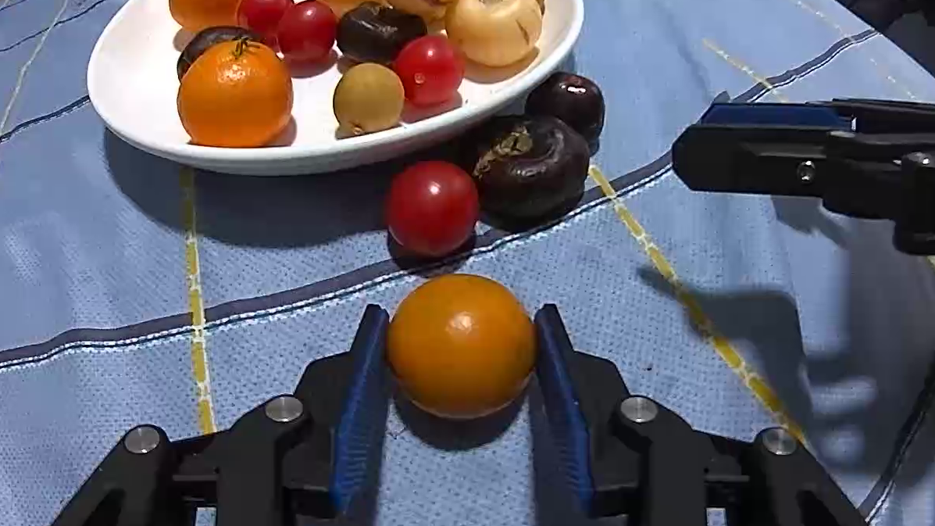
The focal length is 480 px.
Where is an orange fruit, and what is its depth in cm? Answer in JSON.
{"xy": [462, 347], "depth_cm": 10.5}
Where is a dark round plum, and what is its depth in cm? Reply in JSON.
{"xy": [567, 103], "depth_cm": 18.0}
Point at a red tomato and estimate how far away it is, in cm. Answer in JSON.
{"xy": [432, 207], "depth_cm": 14.4}
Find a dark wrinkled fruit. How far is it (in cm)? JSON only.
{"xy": [529, 167], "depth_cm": 16.1}
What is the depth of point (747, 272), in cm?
15.3
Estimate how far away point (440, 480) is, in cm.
11.3
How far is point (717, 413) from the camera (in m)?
0.120
